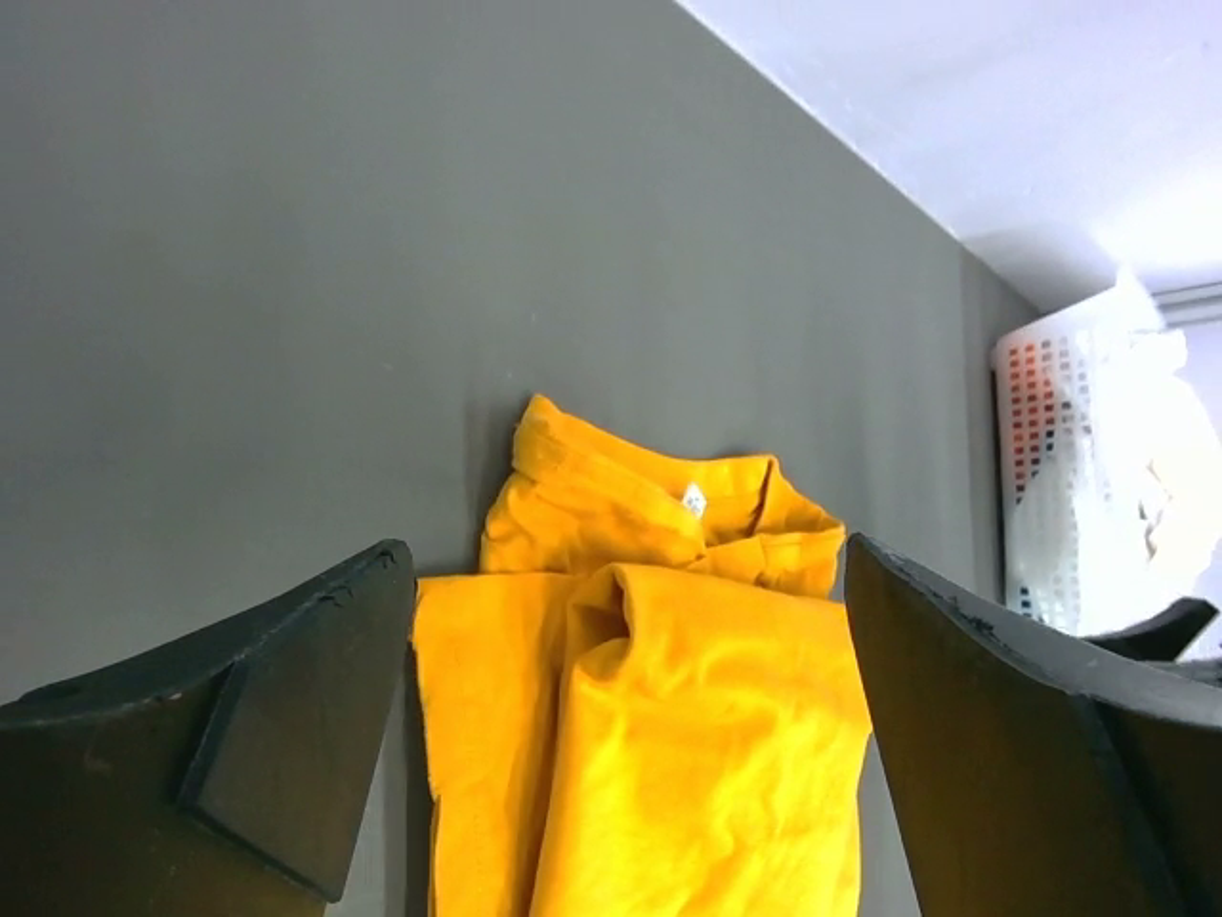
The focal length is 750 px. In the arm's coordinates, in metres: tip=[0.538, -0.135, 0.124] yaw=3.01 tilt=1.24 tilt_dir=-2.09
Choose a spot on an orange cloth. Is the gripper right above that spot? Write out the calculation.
Orange cloth: at (646, 725)
Going straight down, the gripper lands at: (373, 571)
Gap right in the image ≈ 0.076 m
Gap up in the image ≈ -0.046 m
Image right, in the arm's axes = (cos(yaw), sin(yaw)) = (cos(3.01), sin(3.01)) = (-0.991, 0.131)
Image up, in the arm's axes = (-sin(yaw), cos(yaw)) = (-0.131, -0.991)
Move = gap right × image right + gap up × image up = 0.076 × (-0.991, 0.131) + (-0.046) × (-0.131, -0.991) = (-0.069, 0.056) m
Goal = tip + move = (0.538, -0.135) + (-0.069, 0.056) = (0.469, -0.079) m
Length of the move = √((-0.069)² + 0.056²) = 0.089 m
Lined up (within 0.02 m)? 0.089 ≥ 0.02, so no
